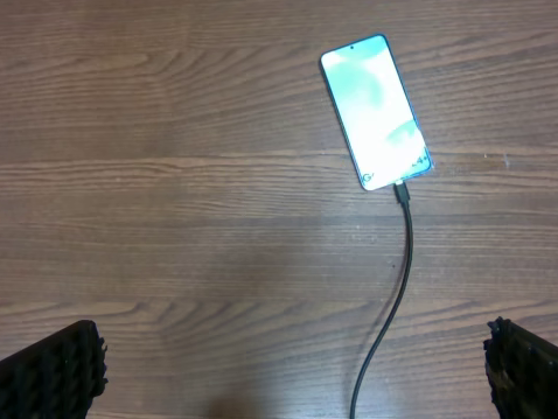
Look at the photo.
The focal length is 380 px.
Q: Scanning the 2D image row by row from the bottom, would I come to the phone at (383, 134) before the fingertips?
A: No
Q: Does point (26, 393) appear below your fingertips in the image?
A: Yes
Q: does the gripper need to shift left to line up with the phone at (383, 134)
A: No
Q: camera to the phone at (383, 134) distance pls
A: 15.7 in
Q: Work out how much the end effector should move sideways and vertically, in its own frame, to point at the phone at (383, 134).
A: Right: 4.1 in, down: 1.3 in
